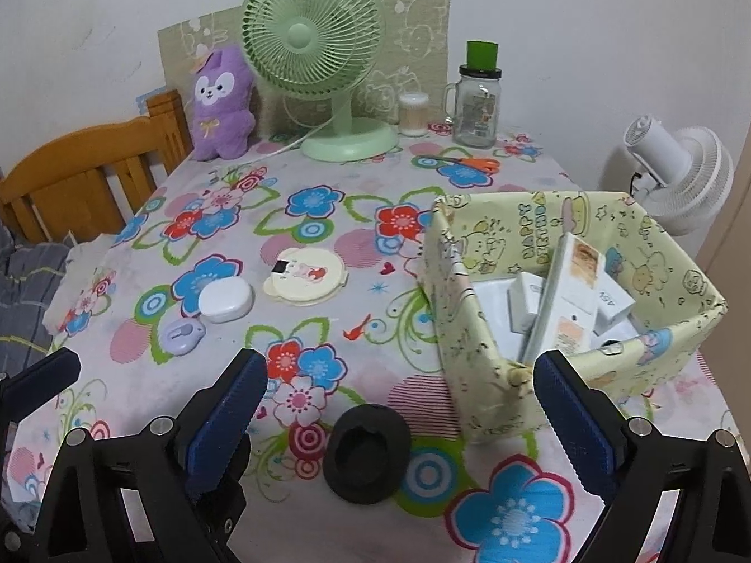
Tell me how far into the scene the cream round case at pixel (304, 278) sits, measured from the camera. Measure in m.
Roughly 0.317 m.
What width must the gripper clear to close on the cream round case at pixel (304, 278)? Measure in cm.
Probably around 8.0 cm.
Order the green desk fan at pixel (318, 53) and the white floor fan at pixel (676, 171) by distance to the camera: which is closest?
The green desk fan, by the look of it.
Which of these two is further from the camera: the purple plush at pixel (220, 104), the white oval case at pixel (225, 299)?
The purple plush is further away.
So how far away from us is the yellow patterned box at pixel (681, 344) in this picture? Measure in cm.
Around 15.6 cm.
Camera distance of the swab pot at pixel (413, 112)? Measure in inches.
The depth is 23.1 in.
